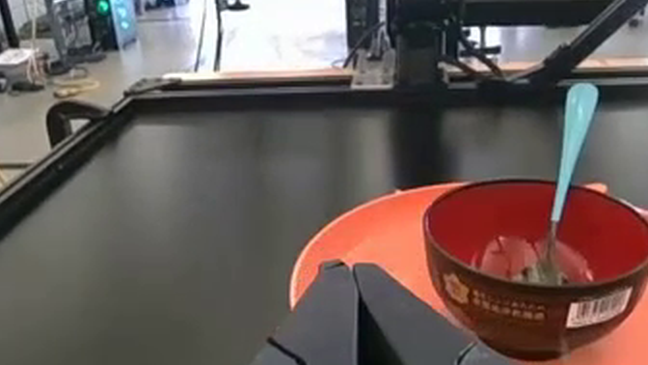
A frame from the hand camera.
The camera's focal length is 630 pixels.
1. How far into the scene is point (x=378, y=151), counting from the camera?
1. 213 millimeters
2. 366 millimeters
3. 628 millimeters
3
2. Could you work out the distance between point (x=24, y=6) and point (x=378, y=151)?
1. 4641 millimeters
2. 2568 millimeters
1
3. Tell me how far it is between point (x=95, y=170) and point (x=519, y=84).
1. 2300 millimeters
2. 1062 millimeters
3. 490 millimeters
3
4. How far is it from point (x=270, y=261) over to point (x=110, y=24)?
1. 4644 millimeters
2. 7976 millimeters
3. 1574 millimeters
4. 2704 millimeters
1
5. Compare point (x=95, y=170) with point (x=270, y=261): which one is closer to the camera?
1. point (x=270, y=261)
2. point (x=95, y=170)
1
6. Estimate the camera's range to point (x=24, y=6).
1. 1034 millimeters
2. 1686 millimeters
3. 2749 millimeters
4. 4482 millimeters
4
